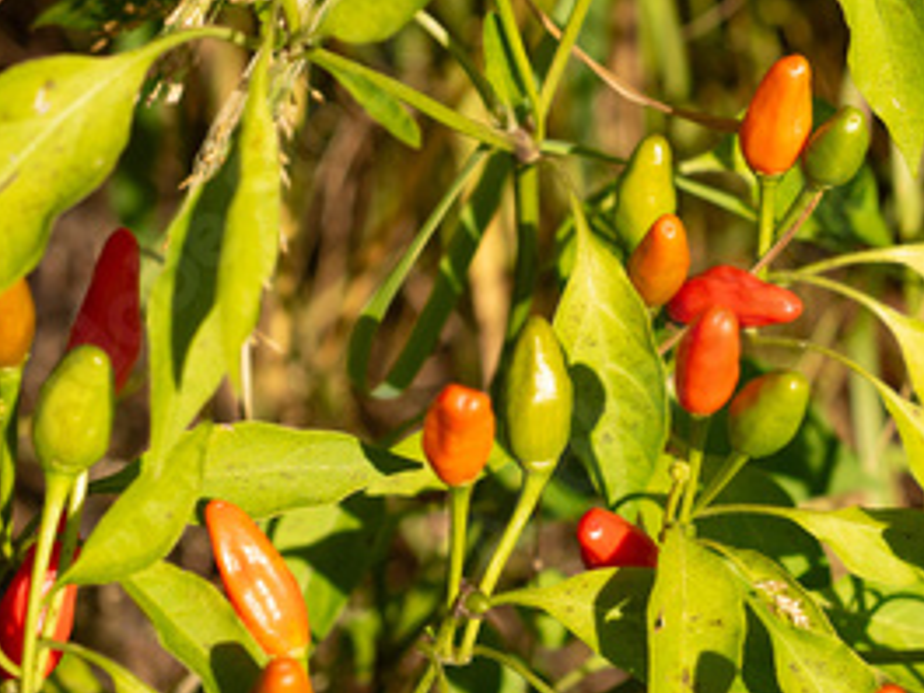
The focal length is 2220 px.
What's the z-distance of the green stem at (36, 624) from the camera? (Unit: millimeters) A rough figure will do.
I'd estimate 291 mm.
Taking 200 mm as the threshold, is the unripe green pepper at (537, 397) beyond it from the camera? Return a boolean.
true
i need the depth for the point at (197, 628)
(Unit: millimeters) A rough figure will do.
Somewhere near 318 mm.
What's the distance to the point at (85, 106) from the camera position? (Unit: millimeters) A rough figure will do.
276 mm, roughly.
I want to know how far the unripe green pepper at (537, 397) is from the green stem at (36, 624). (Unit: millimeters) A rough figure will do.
Around 72 mm, point to point.
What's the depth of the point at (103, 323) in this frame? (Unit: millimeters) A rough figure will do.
Around 321 mm.
